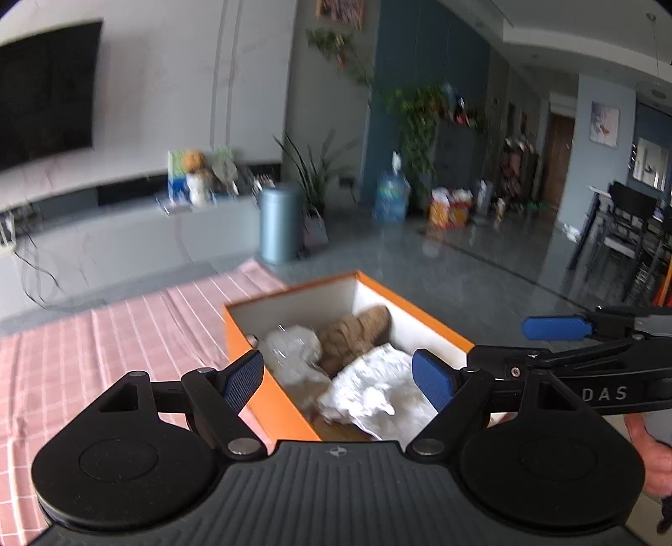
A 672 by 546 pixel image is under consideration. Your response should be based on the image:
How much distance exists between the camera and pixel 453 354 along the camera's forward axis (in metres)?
0.34

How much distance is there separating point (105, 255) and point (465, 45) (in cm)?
368.7

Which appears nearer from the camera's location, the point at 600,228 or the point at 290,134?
the point at 290,134

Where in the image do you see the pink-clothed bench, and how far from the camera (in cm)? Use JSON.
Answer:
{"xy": [105, 348], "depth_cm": 37.9}

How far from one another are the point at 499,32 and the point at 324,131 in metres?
2.68

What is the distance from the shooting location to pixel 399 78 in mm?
2174

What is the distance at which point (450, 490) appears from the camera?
0.05 metres

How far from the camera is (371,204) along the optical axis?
2.58 m

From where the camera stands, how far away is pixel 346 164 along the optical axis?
2.25 metres

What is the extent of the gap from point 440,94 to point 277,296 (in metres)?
2.57

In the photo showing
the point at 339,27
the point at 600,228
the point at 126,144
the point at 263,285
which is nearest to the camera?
the point at 263,285

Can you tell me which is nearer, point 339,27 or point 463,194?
point 339,27

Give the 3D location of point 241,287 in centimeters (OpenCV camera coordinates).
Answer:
(-18.5, 1.5, 58.7)

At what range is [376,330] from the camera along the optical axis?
0.40 m

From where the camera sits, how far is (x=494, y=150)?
11.421 ft

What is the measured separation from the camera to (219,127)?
1517mm

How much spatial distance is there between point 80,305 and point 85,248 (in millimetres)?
263

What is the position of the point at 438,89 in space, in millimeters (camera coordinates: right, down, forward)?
(843, -1598, 2190)
